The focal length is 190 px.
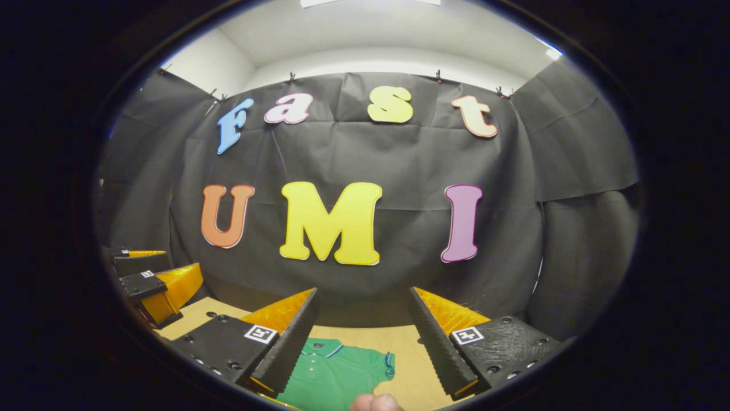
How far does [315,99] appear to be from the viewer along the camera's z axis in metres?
0.724

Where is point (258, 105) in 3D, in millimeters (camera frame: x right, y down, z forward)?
(-589, -651, 709)

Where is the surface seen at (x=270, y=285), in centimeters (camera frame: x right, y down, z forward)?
(-34.8, 30.6, 54.4)

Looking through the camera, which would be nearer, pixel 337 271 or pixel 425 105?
pixel 337 271

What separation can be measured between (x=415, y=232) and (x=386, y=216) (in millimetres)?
114

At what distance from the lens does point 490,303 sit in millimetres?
547

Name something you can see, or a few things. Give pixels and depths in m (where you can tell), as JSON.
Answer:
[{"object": "table", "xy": [408, 342], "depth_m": 0.490}, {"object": "black cloth wall", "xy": [370, 154], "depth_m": 0.652}, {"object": "shirt", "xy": [336, 377]}]

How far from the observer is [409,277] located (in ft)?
1.889

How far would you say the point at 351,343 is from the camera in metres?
0.490

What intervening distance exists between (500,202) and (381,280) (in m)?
0.582

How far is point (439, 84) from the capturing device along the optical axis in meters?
0.765

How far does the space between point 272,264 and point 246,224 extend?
0.642 ft

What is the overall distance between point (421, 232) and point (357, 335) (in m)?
0.513

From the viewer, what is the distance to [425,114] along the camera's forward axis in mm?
714

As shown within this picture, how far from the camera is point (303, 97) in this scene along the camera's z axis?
720mm

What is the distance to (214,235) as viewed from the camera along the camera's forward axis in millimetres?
553

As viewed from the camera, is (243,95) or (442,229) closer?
(442,229)

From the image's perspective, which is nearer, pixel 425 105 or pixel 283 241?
pixel 283 241
